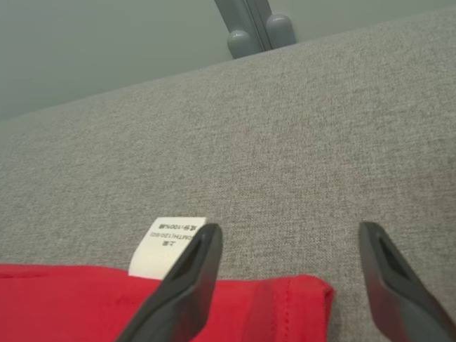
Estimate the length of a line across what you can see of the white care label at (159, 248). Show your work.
Real size ≈ 3.3 cm
Edge pixels: (139, 276), (183, 217)
Size in the image = √((183 − 139)² + (276 − 217)²) = 74 px
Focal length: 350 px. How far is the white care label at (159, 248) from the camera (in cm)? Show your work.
Depth = focal length × real size ÷ size in the image = 350 × 3.3 ÷ 74 = 15.6 cm
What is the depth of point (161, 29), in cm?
50.5
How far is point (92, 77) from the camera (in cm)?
57.5
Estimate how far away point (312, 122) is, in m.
0.185
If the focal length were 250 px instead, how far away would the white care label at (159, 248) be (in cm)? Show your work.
Depth = focal length × real size ÷ size in the image = 250 × 3.3 ÷ 74 = 11.1 cm
